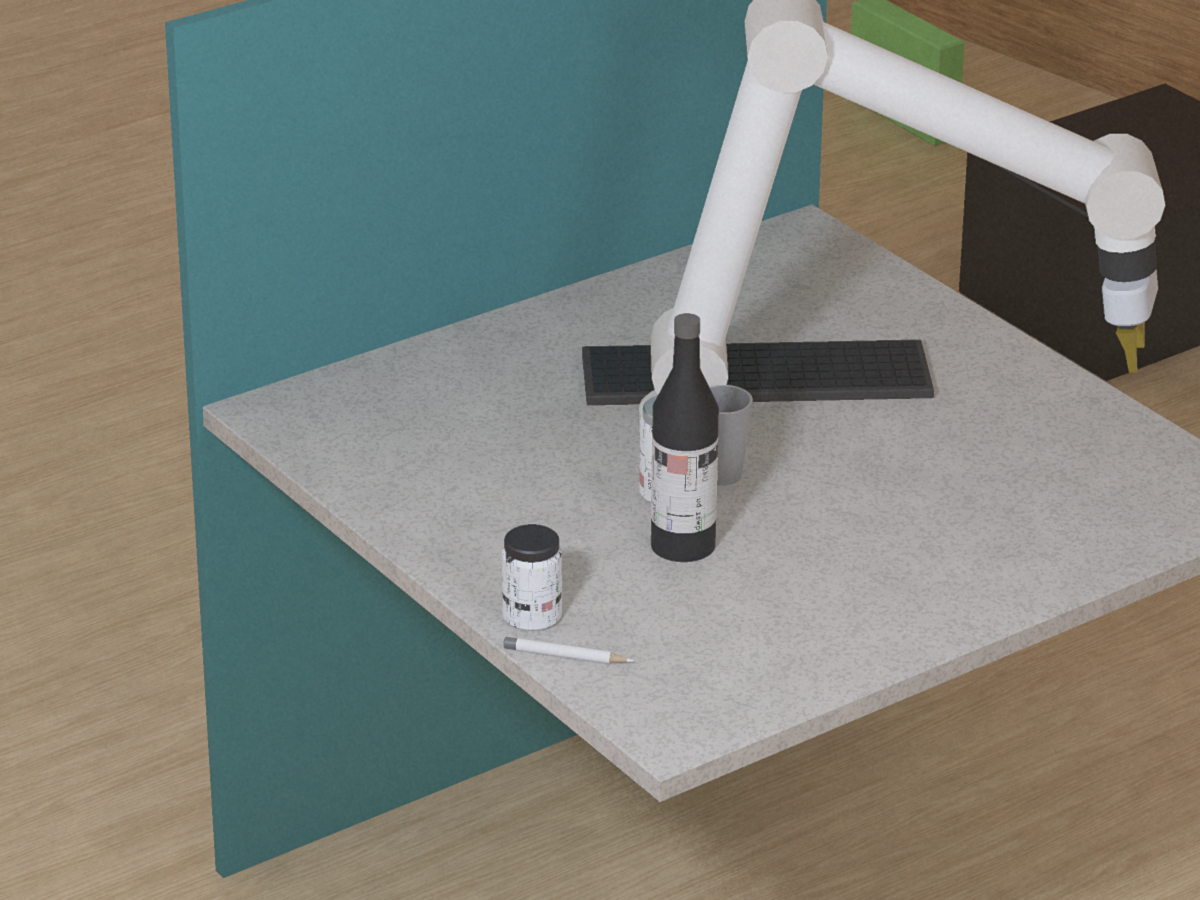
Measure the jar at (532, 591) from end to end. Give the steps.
Real span ~ 12.0 cm
Opposite edges: (532, 524), (532, 630)
Span in pixels = 630 - 524 = 106 px
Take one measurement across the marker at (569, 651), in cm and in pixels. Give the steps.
Real span ~ 14.5 cm
Opposite edges: (504, 642), (632, 660)
Span in pixels = sqrt((632 - 504)**2 + (660 - 642)**2) = 129 px
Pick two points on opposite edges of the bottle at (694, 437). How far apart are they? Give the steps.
Real span ~ 7.4 cm
Opposite edges: (652, 437), (717, 438)
Span in pixels = sqrt((717 - 652)**2 + (438 - 437)**2) = 65 px
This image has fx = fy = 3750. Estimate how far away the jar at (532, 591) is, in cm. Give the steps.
Depth = focal length * real span / span in pixels = 3750 * 12.0 / 106 = 424.5 cm
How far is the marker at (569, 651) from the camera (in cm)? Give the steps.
Depth = focal length * real span / span in pixels = 3750 * 14.5 / 129 = 421.5 cm
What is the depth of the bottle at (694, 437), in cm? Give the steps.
Depth = focal length * real span / span in pixels = 3750 * 7.4 / 65 = 426.9 cm
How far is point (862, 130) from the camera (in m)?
6.99
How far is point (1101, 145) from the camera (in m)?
4.43
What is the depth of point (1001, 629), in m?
4.23
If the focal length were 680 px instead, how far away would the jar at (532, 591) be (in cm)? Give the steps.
Depth = focal length * real span / span in pixels = 680 * 12.0 / 106 = 77.0 cm
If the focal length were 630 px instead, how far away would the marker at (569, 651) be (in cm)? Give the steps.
Depth = focal length * real span / span in pixels = 630 * 14.5 / 129 = 70.8 cm
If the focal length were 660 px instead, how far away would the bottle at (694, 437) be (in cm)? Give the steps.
Depth = focal length * real span / span in pixels = 660 * 7.4 / 65 = 75.1 cm
